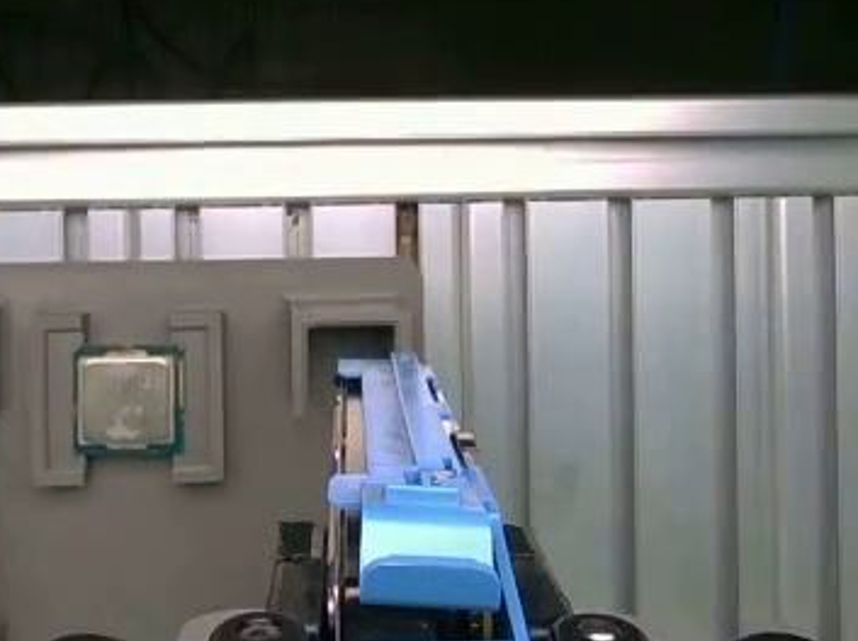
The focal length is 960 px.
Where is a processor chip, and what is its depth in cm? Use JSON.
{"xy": [130, 384], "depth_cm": 32.5}
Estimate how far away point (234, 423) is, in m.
0.338
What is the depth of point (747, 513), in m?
0.361
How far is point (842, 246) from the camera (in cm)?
36.4
